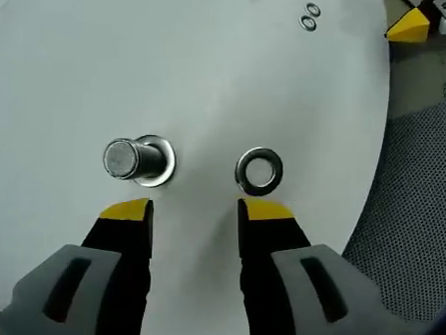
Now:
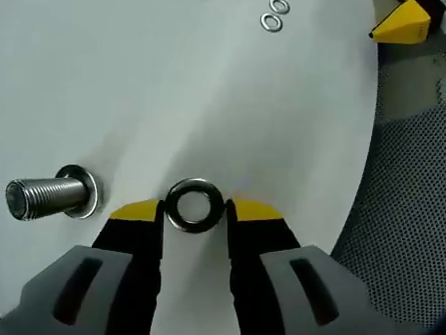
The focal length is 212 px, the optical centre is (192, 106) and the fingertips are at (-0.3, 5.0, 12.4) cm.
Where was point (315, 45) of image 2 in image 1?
[341, 43]
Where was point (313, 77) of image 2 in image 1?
[340, 68]
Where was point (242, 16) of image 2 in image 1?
[285, 18]
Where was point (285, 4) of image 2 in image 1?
[317, 8]
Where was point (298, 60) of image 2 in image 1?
[329, 54]
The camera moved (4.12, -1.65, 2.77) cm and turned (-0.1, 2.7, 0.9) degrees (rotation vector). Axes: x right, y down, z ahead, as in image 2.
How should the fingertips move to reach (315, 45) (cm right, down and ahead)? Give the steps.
In image 1: (341, 43)
Lens distortion: too large to triangulate
Depth ≈ 15.3 cm
Right of the camera ≈ 10.5 cm
Down from the camera ≈ -5.2 cm
Offset = (right, down, depth) - fingertips = (10.5, -5.2, 15.3) - (-0.3, 5.0, 12.4) = (10.8, -10.2, 2.9) cm
If I closed now, would that point be between the fingertips? no
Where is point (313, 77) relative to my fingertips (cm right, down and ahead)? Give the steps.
In image 1: (340, 68)
Lens distortion: too large to triangulate
Depth ≈ 14.6 cm
Right of the camera ≈ 9.5 cm
Down from the camera ≈ -2.3 cm
Offset = (right, down, depth) - fingertips = (9.5, -2.3, 14.6) - (-0.3, 5.0, 12.4) = (9.8, -7.3, 2.2) cm
If I closed now, would that point be between the fingertips? no
